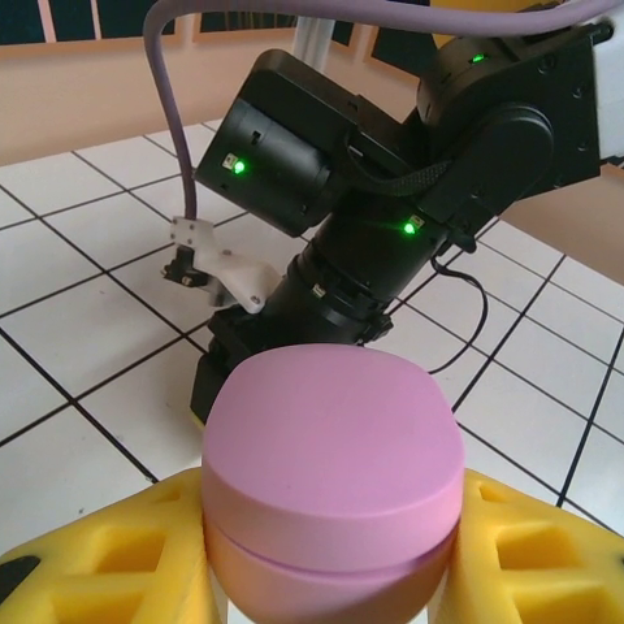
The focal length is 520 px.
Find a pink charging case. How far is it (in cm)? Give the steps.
Pixel: (336, 469)
Edge pixels: (202, 484), (463, 484)
Size in pixels = 463 - 202 = 261 px
Physical size ≈ 3.5 cm
Distance = focal length · physical size / size in pixels = 520 · 3.5 / 261 = 7.0 cm
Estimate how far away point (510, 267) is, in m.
0.63
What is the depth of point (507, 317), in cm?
54.5
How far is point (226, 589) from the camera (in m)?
0.07
